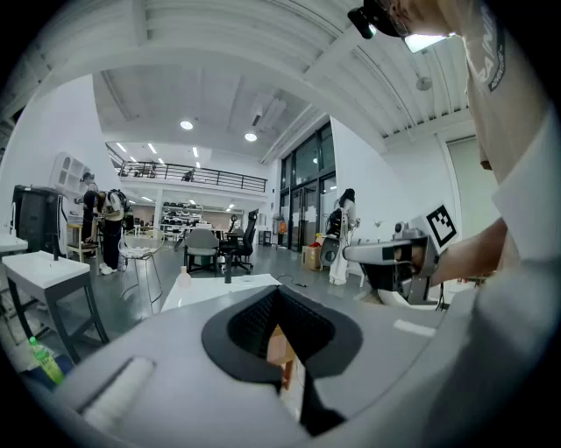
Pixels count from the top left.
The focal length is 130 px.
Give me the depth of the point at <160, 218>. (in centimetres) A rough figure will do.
465 centimetres.
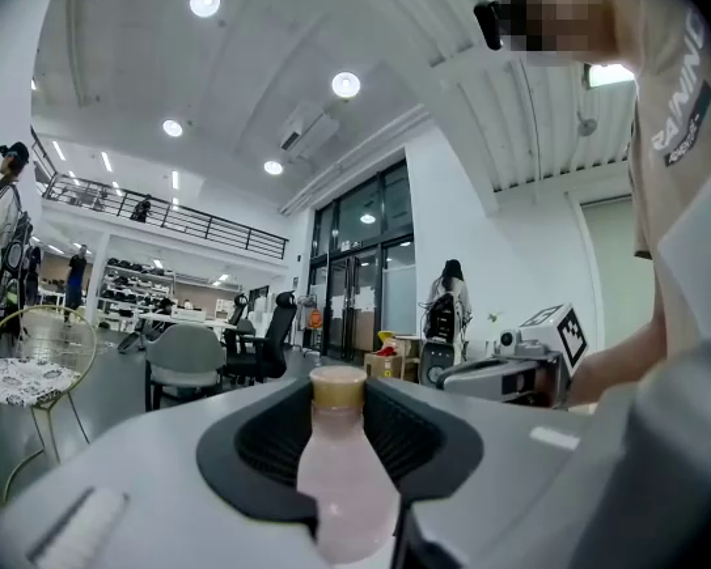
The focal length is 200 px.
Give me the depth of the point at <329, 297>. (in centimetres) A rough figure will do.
503 centimetres.
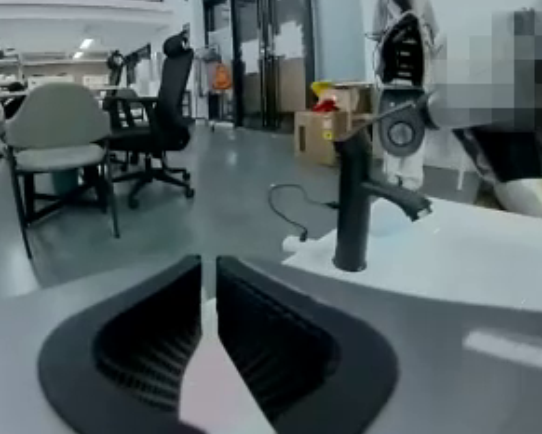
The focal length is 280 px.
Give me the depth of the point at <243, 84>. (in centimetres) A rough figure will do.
449 centimetres.
